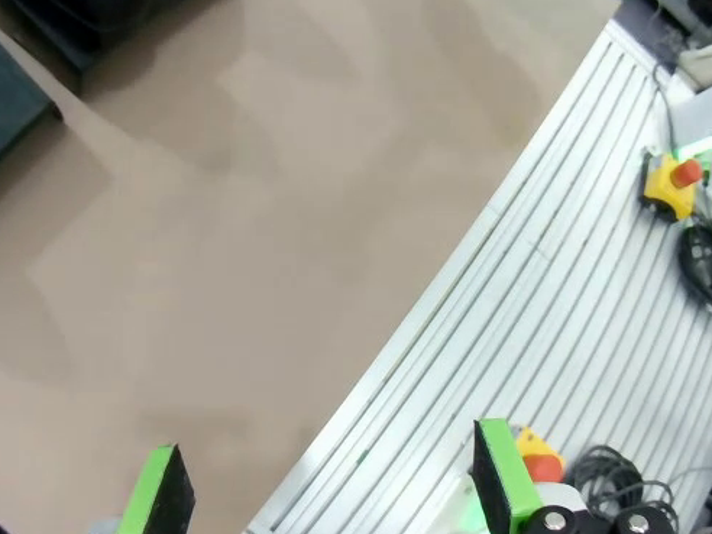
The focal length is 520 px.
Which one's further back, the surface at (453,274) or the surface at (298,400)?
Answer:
My answer is the surface at (453,274).
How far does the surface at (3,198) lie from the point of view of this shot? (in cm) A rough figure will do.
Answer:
About 39 centimeters from the camera.
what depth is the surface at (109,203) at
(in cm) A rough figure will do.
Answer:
Around 41 centimeters.
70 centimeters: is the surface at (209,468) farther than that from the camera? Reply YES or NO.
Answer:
NO
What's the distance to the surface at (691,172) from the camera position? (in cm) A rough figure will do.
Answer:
The camera is 65 centimeters from the surface at (691,172).
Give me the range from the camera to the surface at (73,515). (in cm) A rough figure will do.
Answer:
It's roughly 35 centimeters from the lens.
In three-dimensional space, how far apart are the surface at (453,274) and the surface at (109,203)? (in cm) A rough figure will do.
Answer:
Looks like 40 centimeters.
